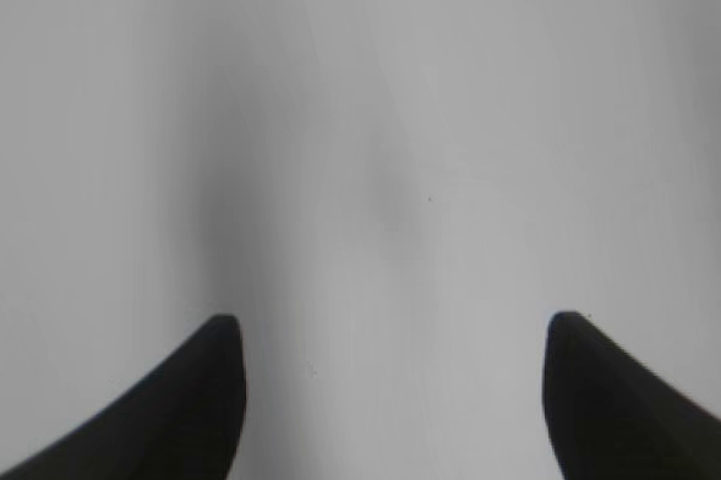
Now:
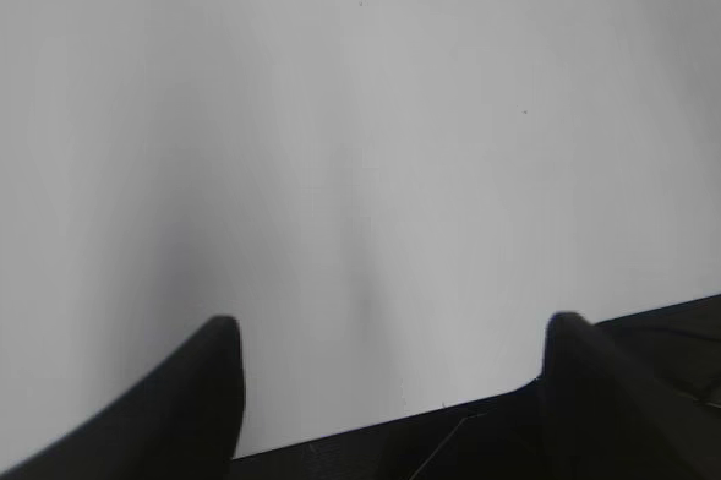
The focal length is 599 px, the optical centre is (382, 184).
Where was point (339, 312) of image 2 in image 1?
out of view
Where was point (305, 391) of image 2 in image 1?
out of view
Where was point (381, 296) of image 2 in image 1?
out of view
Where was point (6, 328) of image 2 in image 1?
out of view
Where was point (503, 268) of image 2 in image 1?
out of view
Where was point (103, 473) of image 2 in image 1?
on the gripper
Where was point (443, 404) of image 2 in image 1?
out of view
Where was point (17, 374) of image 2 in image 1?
out of view
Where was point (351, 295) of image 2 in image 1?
out of view
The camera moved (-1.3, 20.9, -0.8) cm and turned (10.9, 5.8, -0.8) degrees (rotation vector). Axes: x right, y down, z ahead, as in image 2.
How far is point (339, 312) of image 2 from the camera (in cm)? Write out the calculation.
In image 1: out of view, so can't triangulate
Estimated depth ≈ 33.1 cm
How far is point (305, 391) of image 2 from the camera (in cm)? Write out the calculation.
In image 1: out of view, so can't triangulate
Estimated depth ≈ 32.0 cm
